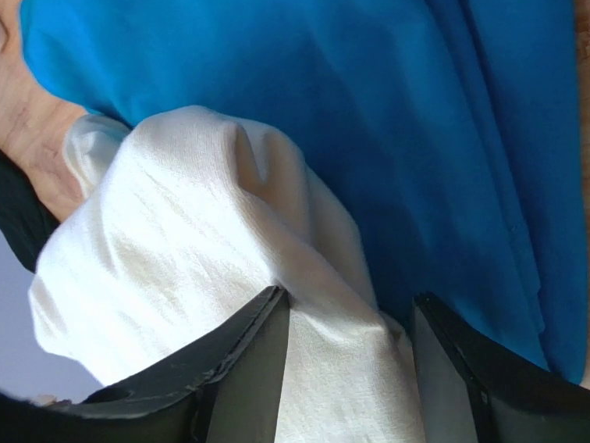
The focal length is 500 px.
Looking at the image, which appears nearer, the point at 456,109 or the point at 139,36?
the point at 456,109

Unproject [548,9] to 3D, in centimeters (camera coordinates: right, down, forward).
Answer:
(5.3, -4.4, 10.1)

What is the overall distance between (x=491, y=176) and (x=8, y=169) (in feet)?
2.04

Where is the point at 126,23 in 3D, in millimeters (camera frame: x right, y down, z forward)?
(-55, -65, 176)

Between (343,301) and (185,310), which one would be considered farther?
(185,310)

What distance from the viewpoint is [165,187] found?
0.15m

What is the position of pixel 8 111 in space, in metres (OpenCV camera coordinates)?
(-0.270, -0.104, 0.510)

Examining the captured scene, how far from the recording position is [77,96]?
0.24 m

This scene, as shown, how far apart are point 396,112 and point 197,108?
0.06m

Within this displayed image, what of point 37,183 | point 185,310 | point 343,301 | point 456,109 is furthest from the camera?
point 37,183

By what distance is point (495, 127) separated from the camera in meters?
0.12

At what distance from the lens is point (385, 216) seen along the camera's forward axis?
5.82 inches

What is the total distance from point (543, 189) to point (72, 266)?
181mm

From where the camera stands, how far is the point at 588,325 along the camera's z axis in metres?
0.14

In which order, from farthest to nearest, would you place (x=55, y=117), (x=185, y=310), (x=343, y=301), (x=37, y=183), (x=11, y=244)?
(x=11, y=244) → (x=37, y=183) → (x=55, y=117) → (x=185, y=310) → (x=343, y=301)

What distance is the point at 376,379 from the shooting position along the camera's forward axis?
13.9 cm

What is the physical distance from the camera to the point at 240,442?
94mm

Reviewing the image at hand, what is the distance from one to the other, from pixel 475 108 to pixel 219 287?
0.09m

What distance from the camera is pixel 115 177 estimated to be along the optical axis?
0.557 ft

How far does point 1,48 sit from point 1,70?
0.06m

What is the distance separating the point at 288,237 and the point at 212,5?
0.239 ft

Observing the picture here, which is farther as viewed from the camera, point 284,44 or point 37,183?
point 37,183

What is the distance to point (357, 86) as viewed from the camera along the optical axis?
13.3cm
